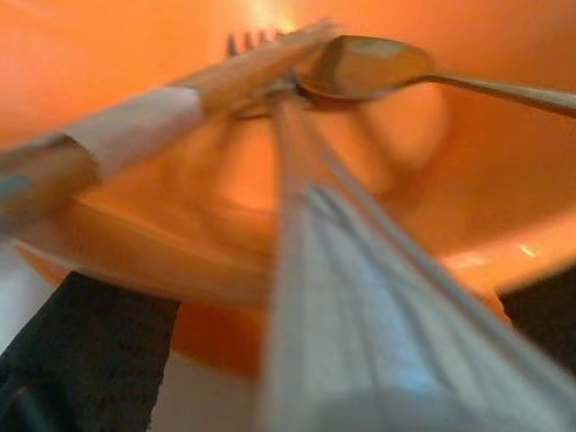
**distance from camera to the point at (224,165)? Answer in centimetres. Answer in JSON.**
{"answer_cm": 13.0}

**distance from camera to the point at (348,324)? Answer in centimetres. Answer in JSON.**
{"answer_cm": 6.6}

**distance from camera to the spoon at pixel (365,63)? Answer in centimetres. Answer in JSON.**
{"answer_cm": 14.2}

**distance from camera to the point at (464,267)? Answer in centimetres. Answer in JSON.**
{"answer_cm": 6.9}

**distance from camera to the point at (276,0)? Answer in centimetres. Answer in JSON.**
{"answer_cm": 15.9}

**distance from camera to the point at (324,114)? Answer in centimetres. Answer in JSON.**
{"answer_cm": 14.4}

